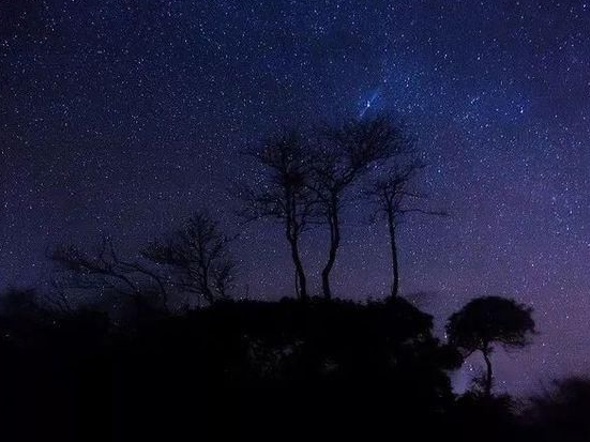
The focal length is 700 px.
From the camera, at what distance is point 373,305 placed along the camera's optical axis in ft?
58.1

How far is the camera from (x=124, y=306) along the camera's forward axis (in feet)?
73.5

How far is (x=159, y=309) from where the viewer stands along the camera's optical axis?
66.1 ft

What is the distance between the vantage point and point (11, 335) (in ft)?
65.5

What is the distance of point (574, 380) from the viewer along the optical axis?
25468 mm

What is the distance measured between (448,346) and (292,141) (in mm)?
8017

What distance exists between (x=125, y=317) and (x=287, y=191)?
6145 mm

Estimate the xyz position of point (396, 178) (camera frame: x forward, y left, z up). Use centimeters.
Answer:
(2239, -326, 137)

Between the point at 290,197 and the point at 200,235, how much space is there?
4799 mm

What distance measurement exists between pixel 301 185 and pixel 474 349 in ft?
30.4

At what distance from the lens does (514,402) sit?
19.5 metres

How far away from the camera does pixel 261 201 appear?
862 inches

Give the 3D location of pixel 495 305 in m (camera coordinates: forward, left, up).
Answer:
(25.30, -7.27, -3.07)

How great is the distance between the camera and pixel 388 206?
73.9 ft

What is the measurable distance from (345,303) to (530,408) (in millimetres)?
9753

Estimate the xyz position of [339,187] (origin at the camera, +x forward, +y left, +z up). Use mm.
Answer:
(21697, -1395, 1030)

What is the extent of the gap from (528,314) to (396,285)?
25.5ft

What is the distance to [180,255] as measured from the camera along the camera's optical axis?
24.7 metres
